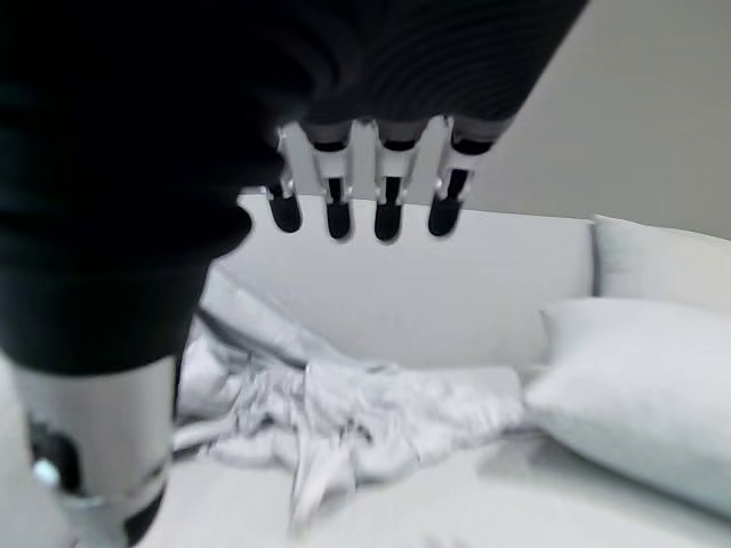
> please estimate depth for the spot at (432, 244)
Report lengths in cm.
Depth: 69.2 centimetres.
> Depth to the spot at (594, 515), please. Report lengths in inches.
The spot at (594, 515) sits about 12.4 inches away.
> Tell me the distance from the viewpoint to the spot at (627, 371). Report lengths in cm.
31.7 centimetres from the camera.
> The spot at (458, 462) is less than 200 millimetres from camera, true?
No
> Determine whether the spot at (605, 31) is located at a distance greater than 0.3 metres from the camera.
Yes
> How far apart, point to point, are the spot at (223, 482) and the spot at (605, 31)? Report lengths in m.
Best guess: 0.955 metres.
